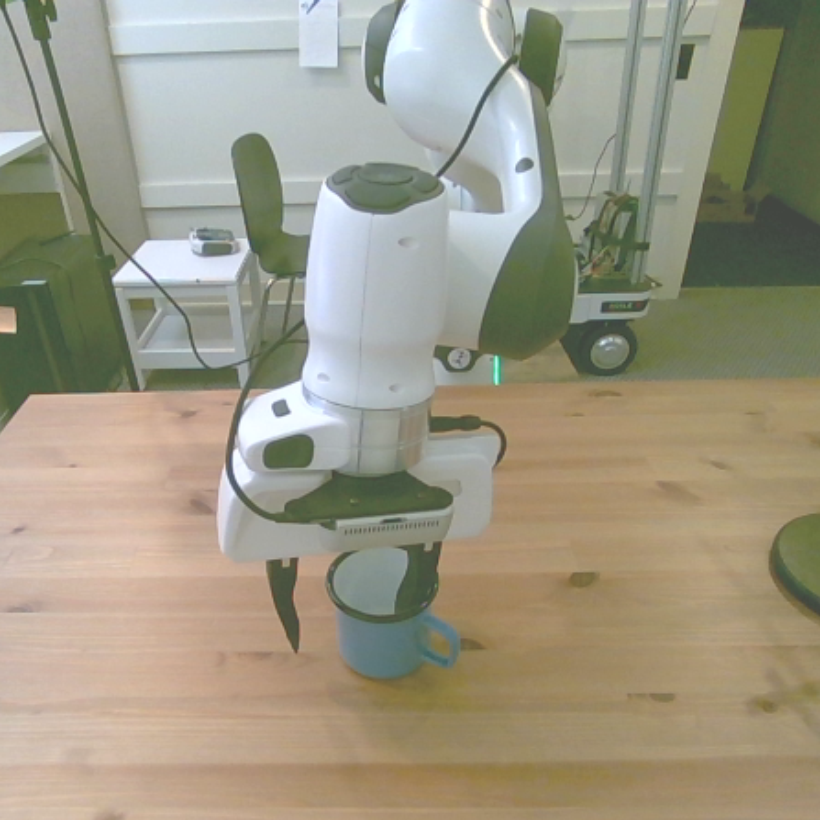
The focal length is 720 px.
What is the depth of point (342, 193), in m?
0.403
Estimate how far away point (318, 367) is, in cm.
44.7
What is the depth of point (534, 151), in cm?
54.1
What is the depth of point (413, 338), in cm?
42.6
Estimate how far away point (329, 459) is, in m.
0.456
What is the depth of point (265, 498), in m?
0.484
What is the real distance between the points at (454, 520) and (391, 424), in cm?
11.7
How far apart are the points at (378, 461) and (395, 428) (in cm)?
2.4
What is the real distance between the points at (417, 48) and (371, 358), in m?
0.317
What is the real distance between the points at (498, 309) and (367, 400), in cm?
11.5
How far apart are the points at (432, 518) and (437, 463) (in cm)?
4.6
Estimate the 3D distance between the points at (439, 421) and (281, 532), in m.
0.134
